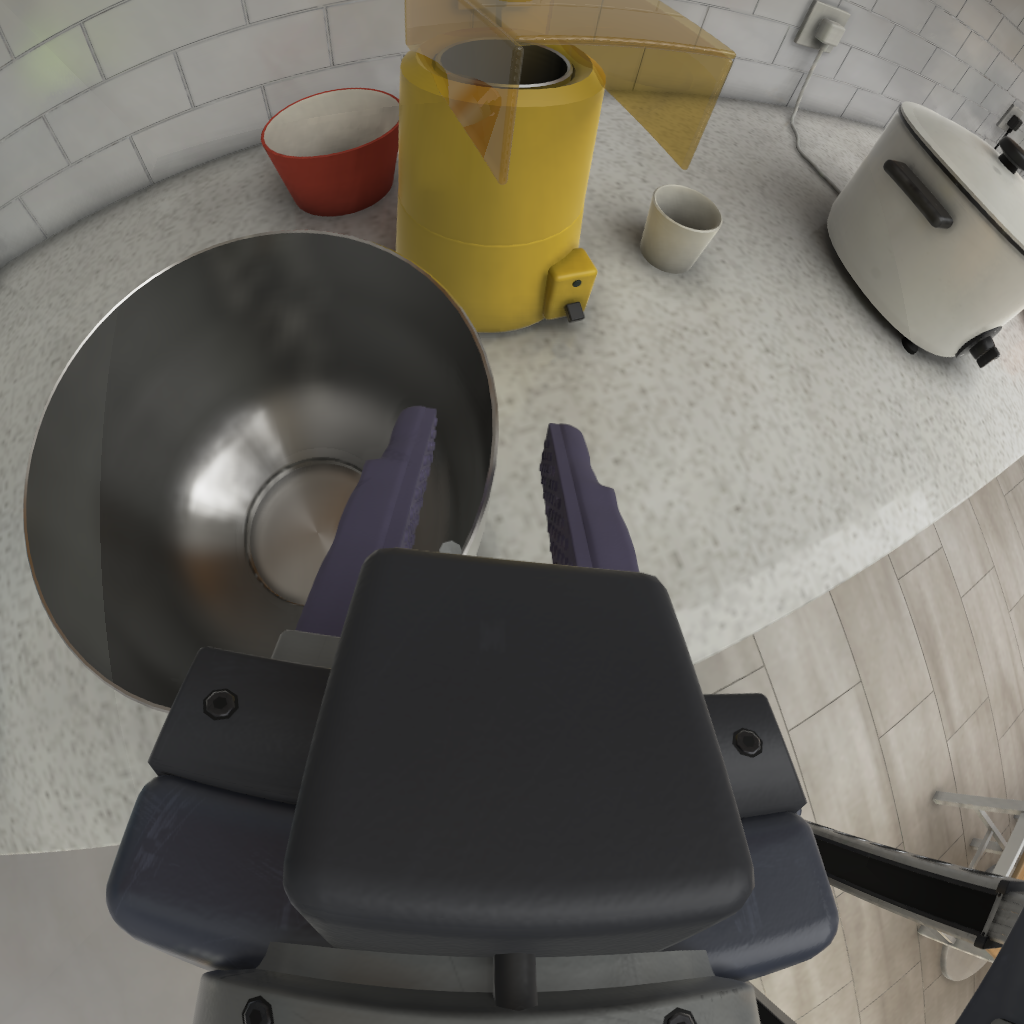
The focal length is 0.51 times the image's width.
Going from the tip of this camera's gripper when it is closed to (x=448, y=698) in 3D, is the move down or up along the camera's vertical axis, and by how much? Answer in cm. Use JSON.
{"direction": "down", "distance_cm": 3.7}

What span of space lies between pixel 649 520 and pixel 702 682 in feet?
3.413

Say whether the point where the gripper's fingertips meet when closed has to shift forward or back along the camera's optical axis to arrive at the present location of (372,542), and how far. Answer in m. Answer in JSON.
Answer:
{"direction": "back", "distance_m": 0.067}

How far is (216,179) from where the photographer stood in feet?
1.388

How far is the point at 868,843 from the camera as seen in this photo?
0.547m

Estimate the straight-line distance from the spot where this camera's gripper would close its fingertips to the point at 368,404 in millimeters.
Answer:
156

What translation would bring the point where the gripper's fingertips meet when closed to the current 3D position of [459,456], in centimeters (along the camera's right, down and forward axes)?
(-1.9, -0.4, 9.2)

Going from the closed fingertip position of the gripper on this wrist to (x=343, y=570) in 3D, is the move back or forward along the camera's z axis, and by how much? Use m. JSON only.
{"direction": "back", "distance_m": 0.075}

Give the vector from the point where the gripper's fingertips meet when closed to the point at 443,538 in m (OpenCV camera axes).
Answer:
(-0.029, 0.038, 0.107)

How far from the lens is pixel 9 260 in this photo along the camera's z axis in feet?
1.228

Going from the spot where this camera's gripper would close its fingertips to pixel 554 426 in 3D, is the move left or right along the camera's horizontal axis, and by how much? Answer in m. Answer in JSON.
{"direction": "right", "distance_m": 0.020}

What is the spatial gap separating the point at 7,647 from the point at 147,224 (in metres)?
0.431

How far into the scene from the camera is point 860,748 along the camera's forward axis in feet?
3.902

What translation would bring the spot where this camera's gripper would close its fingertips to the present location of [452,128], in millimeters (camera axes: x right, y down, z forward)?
(-24, -179, 57)

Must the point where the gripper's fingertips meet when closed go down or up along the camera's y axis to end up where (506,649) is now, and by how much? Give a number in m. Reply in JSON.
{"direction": "down", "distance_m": 0.035}

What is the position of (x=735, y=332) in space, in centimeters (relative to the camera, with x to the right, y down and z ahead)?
(19.5, -15.6, 41.1)

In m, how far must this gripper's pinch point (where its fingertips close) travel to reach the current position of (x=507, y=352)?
0.233

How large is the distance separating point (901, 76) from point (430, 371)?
105.9 centimetres

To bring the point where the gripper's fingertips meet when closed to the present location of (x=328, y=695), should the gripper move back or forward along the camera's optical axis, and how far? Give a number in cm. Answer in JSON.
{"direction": "back", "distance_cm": 13.1}

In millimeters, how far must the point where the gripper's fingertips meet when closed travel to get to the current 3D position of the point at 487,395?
27
